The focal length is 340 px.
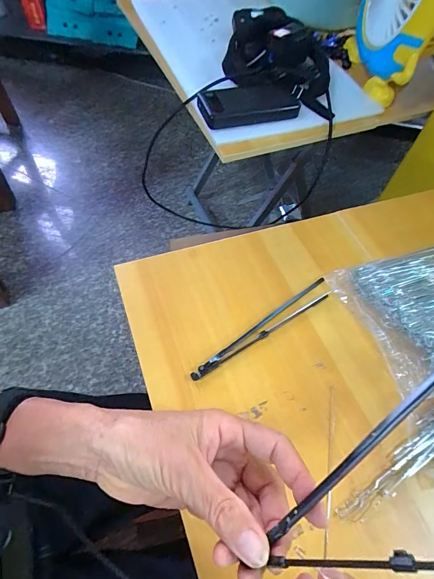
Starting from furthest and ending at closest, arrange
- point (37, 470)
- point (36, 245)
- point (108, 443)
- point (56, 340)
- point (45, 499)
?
point (36, 245), point (56, 340), point (45, 499), point (37, 470), point (108, 443)

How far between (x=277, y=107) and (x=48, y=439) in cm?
55.3

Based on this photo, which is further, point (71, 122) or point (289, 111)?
point (71, 122)

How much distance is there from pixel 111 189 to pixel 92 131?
307mm

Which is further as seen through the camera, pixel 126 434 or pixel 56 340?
pixel 56 340

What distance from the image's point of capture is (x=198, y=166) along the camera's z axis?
1.256 metres

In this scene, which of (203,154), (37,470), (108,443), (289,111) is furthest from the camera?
(203,154)

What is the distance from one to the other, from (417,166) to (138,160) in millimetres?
949

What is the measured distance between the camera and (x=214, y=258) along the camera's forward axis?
0.405 m

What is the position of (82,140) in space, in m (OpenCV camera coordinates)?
(-0.502, -0.556, 1.276)

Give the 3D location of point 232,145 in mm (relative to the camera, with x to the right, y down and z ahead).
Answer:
(23, -221, 522)

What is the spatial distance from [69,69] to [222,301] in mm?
1579

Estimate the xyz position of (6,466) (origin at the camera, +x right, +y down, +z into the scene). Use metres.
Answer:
(-0.143, 0.120, 0.232)

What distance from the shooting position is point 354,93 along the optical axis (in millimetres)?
605

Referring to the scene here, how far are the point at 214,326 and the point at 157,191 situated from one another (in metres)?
0.935

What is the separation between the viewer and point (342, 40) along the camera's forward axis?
701mm

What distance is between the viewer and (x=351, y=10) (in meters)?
0.776

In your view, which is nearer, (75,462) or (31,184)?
(75,462)

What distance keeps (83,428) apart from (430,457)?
0.285 m

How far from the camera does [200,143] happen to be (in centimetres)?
133.2

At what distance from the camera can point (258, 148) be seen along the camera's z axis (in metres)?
0.534

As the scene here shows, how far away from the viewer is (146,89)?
150.6 centimetres

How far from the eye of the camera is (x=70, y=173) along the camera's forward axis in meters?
1.213
